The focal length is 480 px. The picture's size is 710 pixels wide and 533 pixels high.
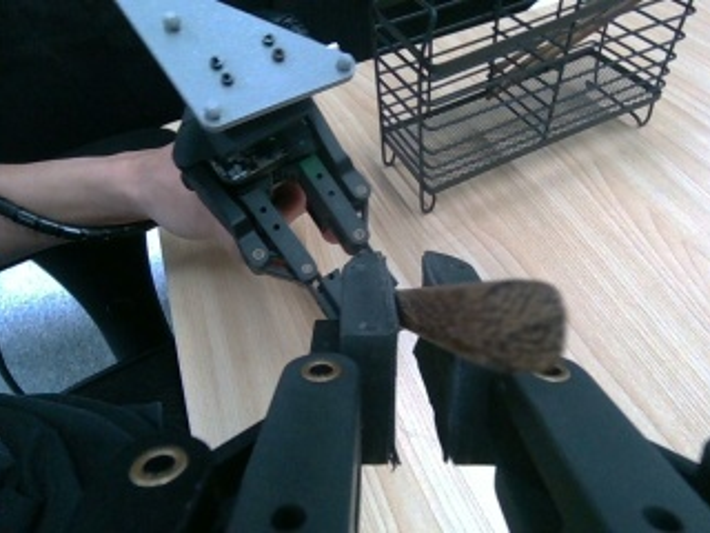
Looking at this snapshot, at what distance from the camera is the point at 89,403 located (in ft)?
1.215

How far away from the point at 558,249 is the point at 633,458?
291 mm

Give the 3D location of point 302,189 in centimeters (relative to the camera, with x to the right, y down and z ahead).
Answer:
(-2.5, -3.8, 23.7)

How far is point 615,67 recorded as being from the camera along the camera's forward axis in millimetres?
390

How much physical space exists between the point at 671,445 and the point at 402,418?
135 millimetres

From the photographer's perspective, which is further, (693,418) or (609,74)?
(609,74)

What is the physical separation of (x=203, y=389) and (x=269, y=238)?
0.395ft

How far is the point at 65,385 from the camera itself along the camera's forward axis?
3.695 feet

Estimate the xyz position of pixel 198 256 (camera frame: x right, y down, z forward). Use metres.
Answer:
(-0.118, -0.008, 0.364)

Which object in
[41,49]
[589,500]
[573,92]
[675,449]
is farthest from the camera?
[41,49]

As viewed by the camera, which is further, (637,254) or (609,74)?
(609,74)

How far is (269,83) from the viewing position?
6.69 inches

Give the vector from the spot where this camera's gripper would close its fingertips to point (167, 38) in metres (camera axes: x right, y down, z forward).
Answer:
(-0.074, -0.086, 0.051)

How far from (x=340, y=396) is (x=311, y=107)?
179 mm

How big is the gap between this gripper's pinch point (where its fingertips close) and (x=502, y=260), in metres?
0.229

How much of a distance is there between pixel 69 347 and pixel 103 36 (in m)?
0.732

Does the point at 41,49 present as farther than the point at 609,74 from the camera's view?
Yes

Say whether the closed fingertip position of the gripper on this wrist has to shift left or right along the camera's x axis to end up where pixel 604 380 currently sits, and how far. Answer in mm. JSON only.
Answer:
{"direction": "right", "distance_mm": 127}

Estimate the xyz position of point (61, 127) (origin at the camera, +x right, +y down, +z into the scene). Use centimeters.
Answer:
(-69.5, -32.8, 113.9)

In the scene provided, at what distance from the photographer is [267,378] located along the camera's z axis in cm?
29.3

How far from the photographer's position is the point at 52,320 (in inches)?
49.37

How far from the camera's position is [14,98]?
1052mm

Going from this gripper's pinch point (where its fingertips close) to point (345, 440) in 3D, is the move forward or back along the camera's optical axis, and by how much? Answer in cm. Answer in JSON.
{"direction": "back", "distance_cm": 5.3}

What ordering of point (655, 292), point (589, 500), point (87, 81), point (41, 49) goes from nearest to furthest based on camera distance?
point (589, 500), point (655, 292), point (41, 49), point (87, 81)

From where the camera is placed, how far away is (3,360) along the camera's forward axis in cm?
108.8

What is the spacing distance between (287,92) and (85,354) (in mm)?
1220

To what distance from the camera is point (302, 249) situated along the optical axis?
0.232m
